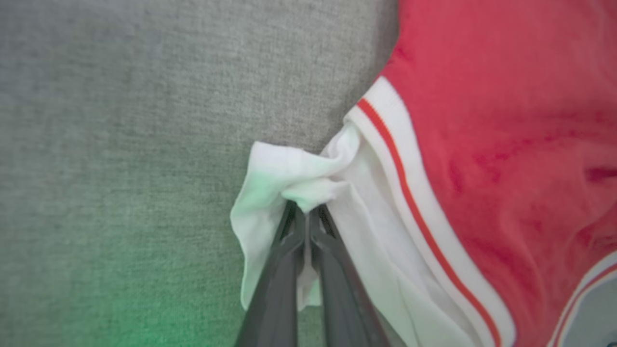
What's the z-distance of the surface at [266, 43] from the camera in m? Tell me briefly.
=> It's 0.082 m away.
Give me the range from the camera to the surface at [51, 296]. I need it in m. Tell me briefly.
=> The depth is 0.067 m.
For the log: distance between the surface at [266, 43] and the surface at [51, 296] in m? Tell me briefly.
=> 0.106 m
